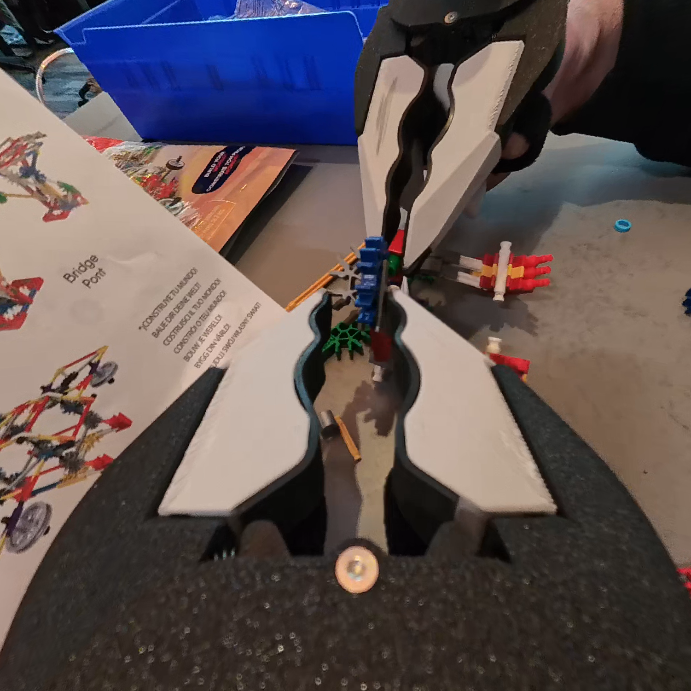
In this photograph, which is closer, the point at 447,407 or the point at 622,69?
the point at 447,407

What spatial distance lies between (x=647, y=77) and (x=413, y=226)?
0.19 m

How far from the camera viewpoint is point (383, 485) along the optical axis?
17.7 centimetres

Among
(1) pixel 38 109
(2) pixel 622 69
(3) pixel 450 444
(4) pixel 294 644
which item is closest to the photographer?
(4) pixel 294 644

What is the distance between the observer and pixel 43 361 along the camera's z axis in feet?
0.30

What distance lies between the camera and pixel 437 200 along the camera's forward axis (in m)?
0.15

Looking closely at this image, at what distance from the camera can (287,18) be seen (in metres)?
0.26

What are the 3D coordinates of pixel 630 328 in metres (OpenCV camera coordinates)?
(0.159, -0.010, 0.197)

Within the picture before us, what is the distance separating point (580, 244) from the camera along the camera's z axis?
0.768 feet

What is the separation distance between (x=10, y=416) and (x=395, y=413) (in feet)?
0.49

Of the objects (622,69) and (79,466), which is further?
(622,69)

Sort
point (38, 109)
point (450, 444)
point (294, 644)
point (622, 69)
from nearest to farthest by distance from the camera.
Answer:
1. point (294, 644)
2. point (450, 444)
3. point (38, 109)
4. point (622, 69)

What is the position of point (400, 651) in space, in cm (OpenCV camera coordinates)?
(0.7, 3.6, 4.5)

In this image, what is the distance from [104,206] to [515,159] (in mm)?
181

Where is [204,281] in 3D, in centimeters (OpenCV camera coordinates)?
(-4.4, -2.0, 11.8)

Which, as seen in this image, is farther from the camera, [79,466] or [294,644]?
[79,466]

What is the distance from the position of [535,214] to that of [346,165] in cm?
16.6

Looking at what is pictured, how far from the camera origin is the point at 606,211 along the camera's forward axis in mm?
246

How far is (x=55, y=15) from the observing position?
1.86 metres

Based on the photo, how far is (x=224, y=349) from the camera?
115 mm

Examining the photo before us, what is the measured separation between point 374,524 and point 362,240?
0.612 feet

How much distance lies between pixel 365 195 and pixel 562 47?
0.315 ft

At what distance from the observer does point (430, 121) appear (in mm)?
175
